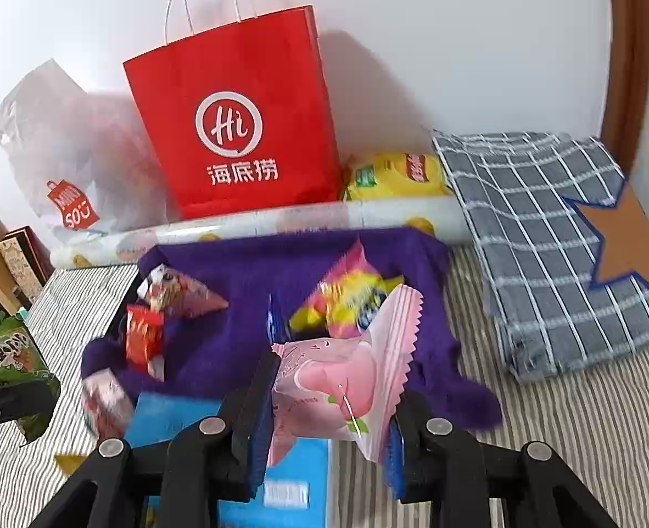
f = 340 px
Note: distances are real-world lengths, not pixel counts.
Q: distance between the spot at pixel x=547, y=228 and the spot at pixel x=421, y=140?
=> Looks like 234 millimeters.
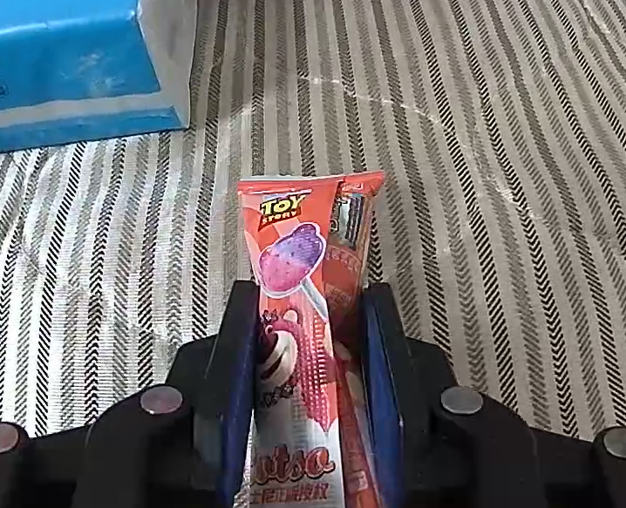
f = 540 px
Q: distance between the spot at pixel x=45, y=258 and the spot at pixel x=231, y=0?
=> Looks like 128 millimeters.
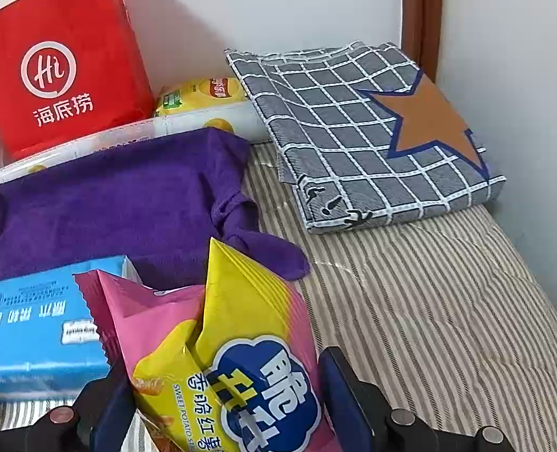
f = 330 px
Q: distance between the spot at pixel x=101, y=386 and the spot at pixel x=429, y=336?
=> Looks like 224 millimeters.
